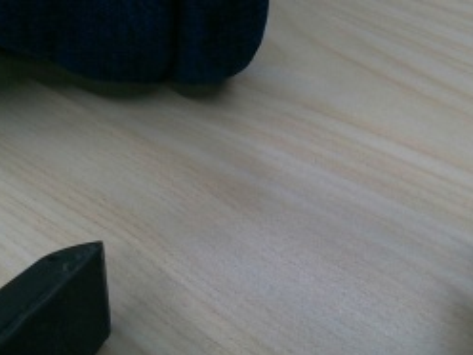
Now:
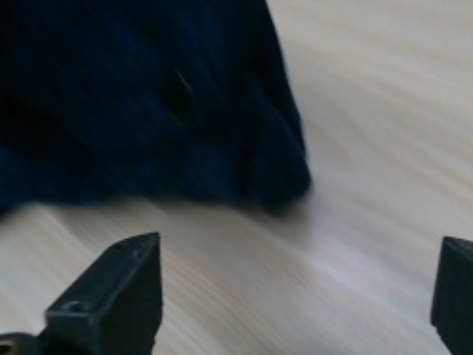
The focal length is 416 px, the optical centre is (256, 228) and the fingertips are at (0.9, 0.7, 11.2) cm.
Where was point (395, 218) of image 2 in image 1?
[343, 118]
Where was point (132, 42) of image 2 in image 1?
out of view
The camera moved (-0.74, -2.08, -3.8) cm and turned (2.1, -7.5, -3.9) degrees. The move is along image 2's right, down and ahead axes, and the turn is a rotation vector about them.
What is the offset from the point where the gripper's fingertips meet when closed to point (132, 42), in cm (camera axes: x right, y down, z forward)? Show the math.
Same point in image 1: out of view, so can't triangulate
Depth: about 12.9 cm
Right of the camera = (x - centre x) * depth / focal length = (132 - 256) * 12.9 / 416 = -3.8 cm
Down from the camera = (y - centre y) * depth / focal length = (42 - 228) * 12.9 / 416 = -5.8 cm
From the fingertips = (right, down, depth) - fingertips = (-3.8, -5.8, 12.9) - (0.9, 0.7, 11.2) = (-4.7, -6.5, 1.7) cm
Between the fingers? no
